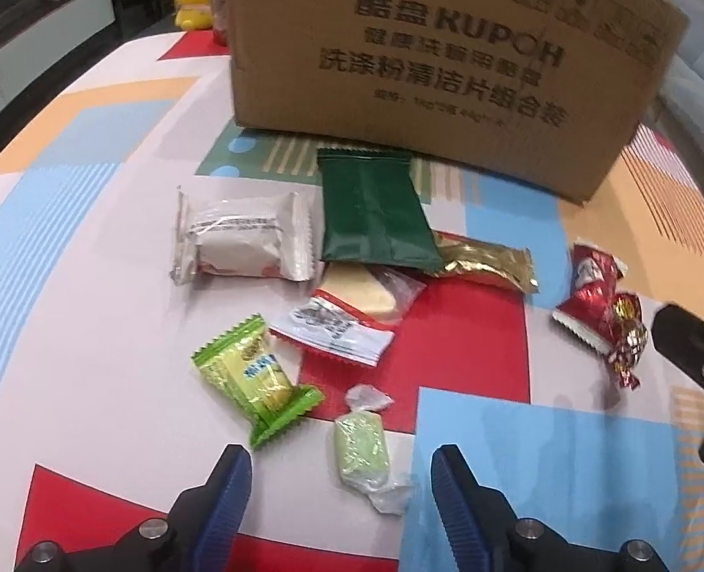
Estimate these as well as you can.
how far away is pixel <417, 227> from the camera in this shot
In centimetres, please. roughly 17.8 centimetres
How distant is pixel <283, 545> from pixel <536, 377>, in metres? roughly 0.125 metres
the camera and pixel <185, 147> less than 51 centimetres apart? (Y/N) Y
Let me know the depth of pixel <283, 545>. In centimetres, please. roughly 11.1 centimetres
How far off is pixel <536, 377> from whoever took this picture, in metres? roughly 0.158 metres
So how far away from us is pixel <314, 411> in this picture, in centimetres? roughly 14.1 centimetres
